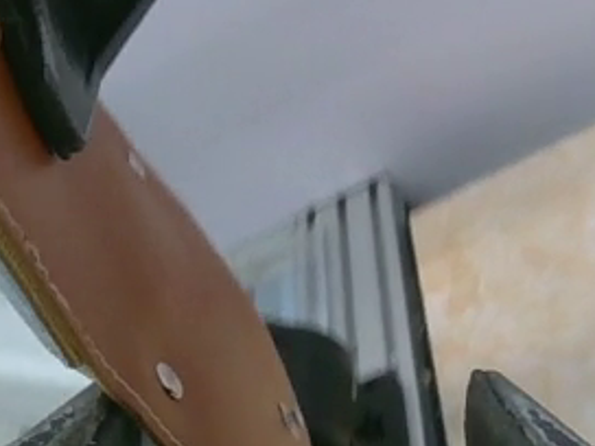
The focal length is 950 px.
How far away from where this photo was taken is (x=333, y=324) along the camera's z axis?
0.695m

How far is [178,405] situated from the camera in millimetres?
154

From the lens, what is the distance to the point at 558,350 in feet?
1.861

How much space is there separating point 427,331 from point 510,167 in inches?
5.93

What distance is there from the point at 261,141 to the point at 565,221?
0.252 m

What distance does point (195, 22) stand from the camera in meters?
0.695

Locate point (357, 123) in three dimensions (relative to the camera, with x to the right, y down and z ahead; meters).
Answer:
(0.048, -0.078, 0.749)

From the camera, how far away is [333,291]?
2.368ft

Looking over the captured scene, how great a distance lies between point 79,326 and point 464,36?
605 mm

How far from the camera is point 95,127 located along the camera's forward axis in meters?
0.189

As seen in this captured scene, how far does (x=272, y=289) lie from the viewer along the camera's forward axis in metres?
0.767

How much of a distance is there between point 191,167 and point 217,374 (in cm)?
60.5

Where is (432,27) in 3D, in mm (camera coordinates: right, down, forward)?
(99, -142, 693)

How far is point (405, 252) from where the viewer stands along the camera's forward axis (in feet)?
2.334

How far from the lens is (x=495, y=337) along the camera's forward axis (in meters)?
0.603

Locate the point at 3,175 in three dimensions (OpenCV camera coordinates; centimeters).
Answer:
(-4.0, -0.6, 12.9)

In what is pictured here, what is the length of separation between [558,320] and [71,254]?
1.599 feet
